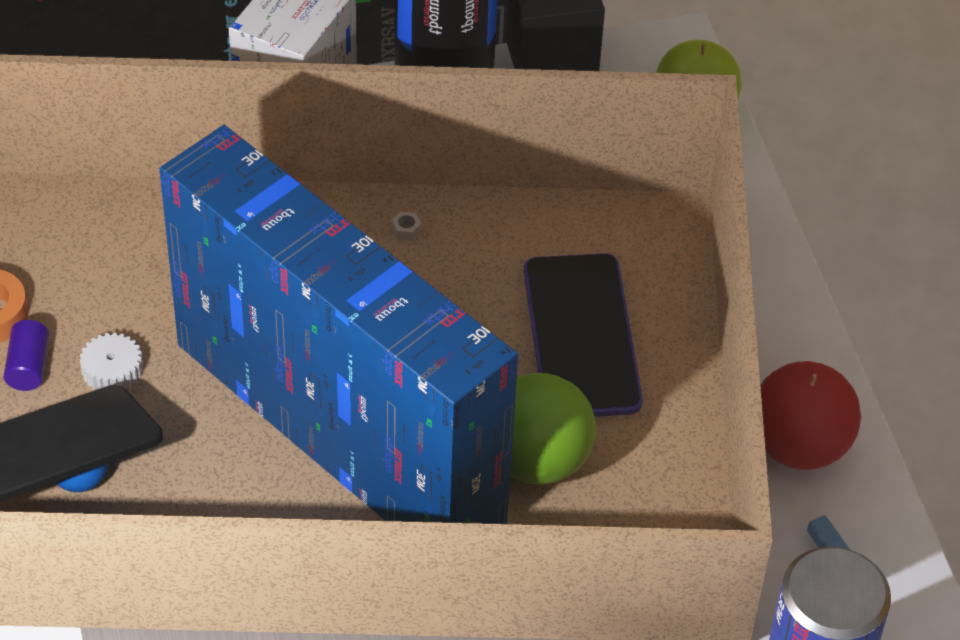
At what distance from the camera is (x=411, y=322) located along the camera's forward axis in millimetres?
1508

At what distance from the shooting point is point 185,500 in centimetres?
164.5

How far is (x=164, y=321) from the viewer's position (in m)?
1.74

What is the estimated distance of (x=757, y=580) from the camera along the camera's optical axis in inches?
60.32

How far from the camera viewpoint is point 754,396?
61.71 inches

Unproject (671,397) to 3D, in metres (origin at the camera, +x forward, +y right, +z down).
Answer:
(1.712, 0.134, 0.054)

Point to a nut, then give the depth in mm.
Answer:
(407, 220), 1804 mm

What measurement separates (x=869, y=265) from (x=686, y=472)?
1.33 metres

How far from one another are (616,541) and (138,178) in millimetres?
530

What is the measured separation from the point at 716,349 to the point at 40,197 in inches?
20.14

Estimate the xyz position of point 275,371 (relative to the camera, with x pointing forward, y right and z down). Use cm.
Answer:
(163.2, -13.6, 3.4)

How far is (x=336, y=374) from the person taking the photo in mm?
1566

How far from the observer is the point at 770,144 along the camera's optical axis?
3.08 metres

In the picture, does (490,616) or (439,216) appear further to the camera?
(439,216)

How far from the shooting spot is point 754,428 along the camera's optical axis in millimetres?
1551

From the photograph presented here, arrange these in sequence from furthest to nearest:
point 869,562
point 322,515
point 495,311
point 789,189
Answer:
point 789,189
point 495,311
point 322,515
point 869,562

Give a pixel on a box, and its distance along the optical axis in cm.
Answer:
(555, 34), 187.0 cm

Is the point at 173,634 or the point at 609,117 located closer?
the point at 173,634

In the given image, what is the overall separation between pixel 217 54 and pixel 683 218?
2.087 feet
